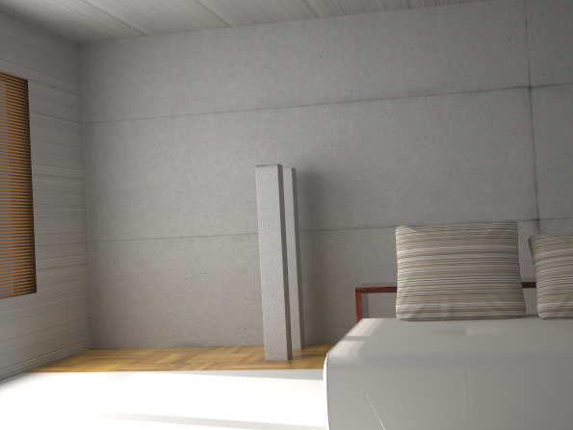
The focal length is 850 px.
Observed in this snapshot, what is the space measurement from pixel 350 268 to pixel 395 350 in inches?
156

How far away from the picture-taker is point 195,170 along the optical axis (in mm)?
8472

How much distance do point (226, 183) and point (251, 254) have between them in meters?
0.75

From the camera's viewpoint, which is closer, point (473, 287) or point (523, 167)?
point (473, 287)

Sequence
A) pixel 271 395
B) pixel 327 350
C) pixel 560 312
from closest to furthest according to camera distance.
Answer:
pixel 560 312, pixel 271 395, pixel 327 350

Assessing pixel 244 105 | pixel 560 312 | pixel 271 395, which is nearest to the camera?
pixel 560 312

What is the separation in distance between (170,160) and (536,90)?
3.58 metres

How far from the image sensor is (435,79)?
798 cm

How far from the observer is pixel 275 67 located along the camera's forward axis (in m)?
8.30

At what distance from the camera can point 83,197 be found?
8.68 m

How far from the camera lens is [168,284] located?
8531 mm

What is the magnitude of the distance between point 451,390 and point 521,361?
13.9 inches

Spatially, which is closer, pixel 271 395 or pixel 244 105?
pixel 271 395

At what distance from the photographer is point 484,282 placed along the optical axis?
17.3 feet

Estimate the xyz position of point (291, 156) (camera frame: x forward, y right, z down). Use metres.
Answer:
(8.27, 0.05, -0.57)

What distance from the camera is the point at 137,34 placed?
333 inches

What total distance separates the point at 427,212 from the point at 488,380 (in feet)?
13.4

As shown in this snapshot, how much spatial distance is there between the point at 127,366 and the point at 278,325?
1379 mm

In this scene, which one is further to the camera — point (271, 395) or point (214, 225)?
point (214, 225)

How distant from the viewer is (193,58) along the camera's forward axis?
848 cm

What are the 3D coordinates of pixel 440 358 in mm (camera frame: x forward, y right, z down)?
(4070, 732, 682)

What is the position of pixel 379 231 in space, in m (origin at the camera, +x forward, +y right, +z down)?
(8.09, 0.89, 0.15)

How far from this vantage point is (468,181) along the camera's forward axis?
7925mm
